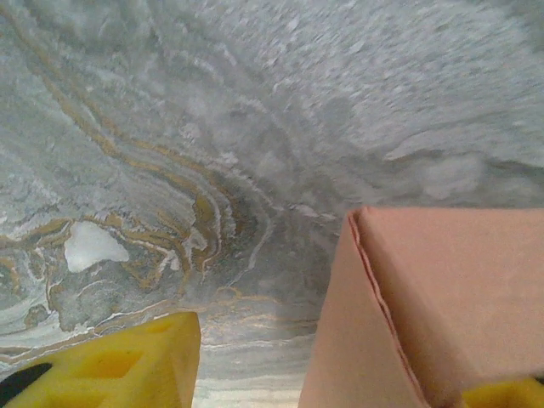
(1) Determine the distance from the surface at 37,238 to the surface at 437,122.
Solution: 5.8 inches
(2) Compared with the surface at 37,238, is the surface at 138,348 closer to the camera?
Solution: yes
(3) what depth is the surface at 393,188 at
Solution: 4.8 inches
(4) Tell me the distance between the camera and the surface at 245,81.
Solution: 4.4 inches
(5) Find the distance between the surface at 437,122 and the camera.
Solution: 4.7 inches
